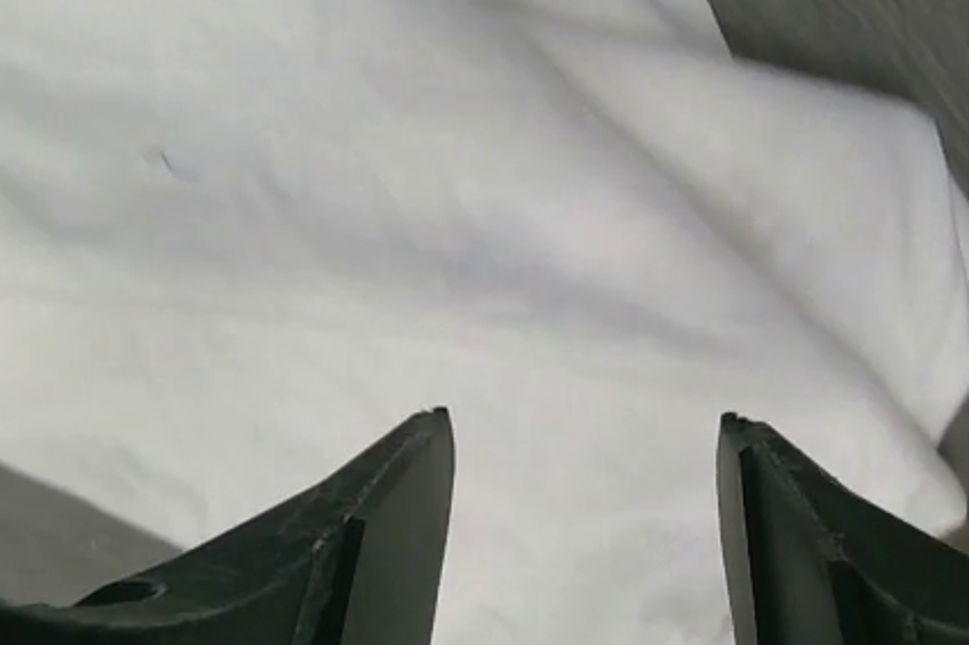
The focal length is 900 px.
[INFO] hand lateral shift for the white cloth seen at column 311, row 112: 6.8 centimeters to the left
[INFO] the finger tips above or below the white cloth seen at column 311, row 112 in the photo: below
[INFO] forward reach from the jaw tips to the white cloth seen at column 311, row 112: 9.3 centimeters
